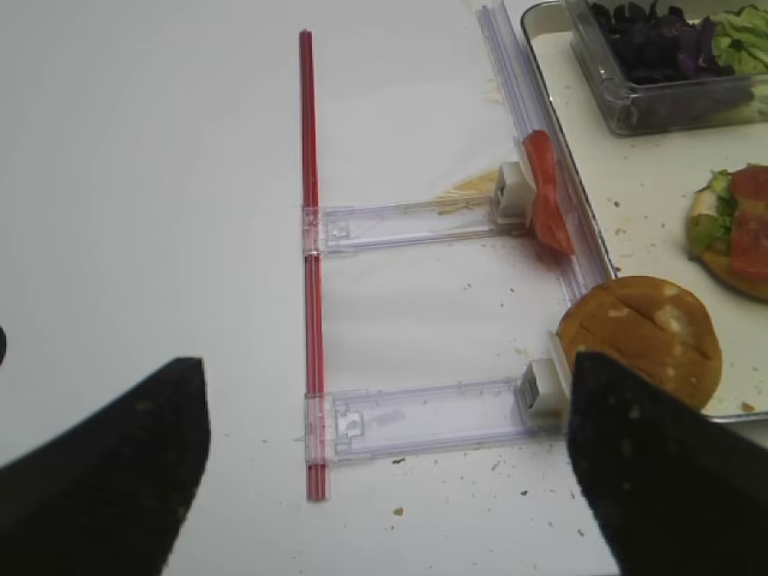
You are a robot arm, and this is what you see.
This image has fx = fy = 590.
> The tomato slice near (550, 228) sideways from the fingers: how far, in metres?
0.103 m right.
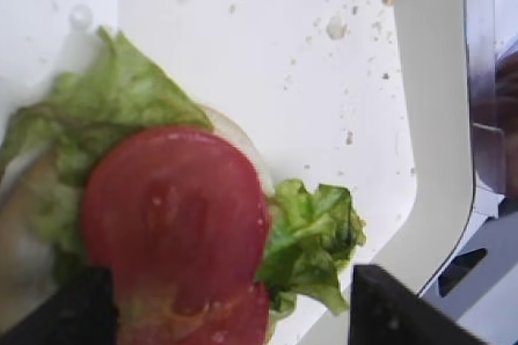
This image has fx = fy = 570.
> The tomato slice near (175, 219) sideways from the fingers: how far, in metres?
0.014 m left.
